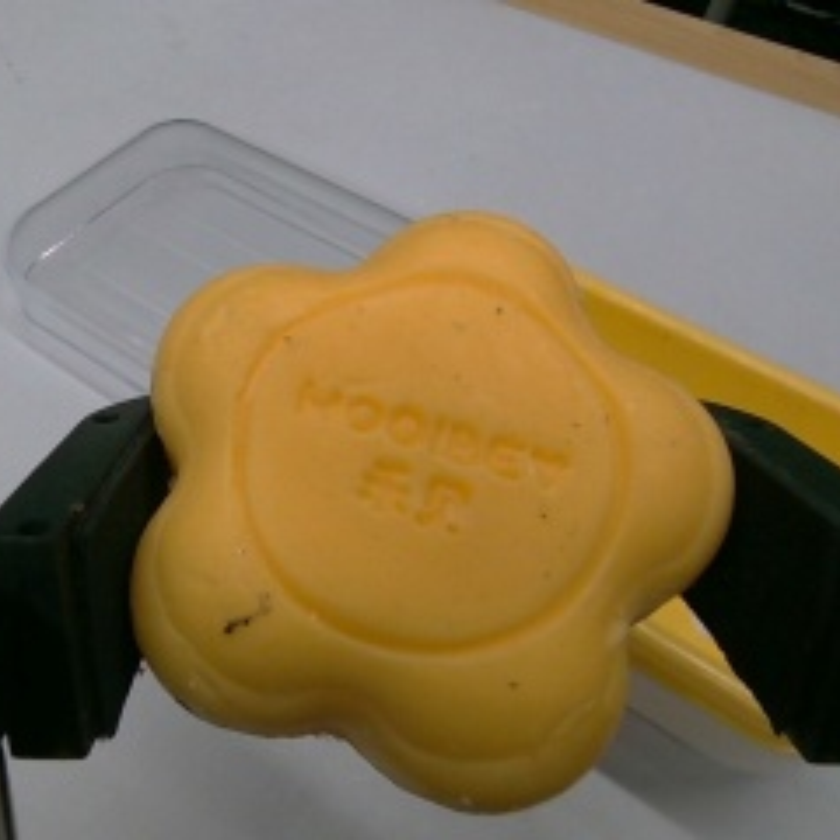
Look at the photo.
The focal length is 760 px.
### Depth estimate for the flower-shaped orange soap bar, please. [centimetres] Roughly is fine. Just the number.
6

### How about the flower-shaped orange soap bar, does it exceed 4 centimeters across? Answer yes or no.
Yes

